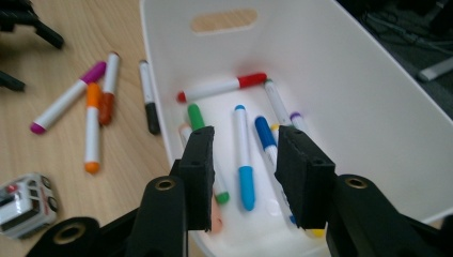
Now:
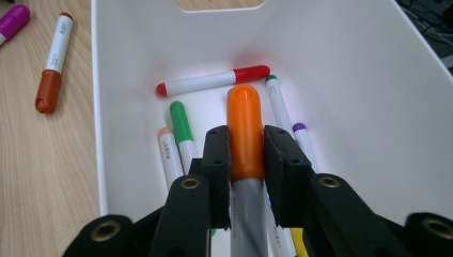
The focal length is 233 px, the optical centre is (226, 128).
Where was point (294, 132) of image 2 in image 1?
[291, 120]
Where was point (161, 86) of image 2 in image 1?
[181, 93]
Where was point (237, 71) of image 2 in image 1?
[240, 78]
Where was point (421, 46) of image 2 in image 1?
[363, 34]
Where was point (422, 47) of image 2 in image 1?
[364, 34]
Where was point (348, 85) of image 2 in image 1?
[325, 73]
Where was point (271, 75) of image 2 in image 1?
[268, 79]
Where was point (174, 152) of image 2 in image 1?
hidden
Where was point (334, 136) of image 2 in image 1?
[323, 117]
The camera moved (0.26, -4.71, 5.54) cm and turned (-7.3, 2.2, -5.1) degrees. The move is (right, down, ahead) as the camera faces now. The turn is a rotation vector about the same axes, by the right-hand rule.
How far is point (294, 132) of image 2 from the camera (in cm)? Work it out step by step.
In image 1: (291, 120)
Lens distortion: small
Without the rotation = (291, 120) rotated by (7.3, -2.2, 5.1) degrees = (284, 96)
Parallax in y = 96 − 132 = -36 px
Pixels from centre = 96 − 128 = -32 px
Depth = (focal length × move down − pixels from centre × move ahead) / parallax = (233 × (-4.71) − (-32) × 5.54) / (-36) = (-1097.43 − (-177.28)) / (-36) = -920.15 / (-36) = 25.6 cm
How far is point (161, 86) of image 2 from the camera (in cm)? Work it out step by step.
In image 1: (181, 93)
Lens distortion: small
Without the rotation = (181, 93) rotated by (7.3, -2.2, 5.1) degrees = (175, 57)
Parallax in y = 57 − 86 = -29 px
Pixels from centre = 57 − 128 = -71 px
Depth = (focal length × move down − pixels from centre × move ahead) / parallax = (233 × (-4.71) − (-71) × 5.54) / (-29) = (-1097.43 − (-393.34)) / (-29) = -704.09 / (-29) = 24.3 cm
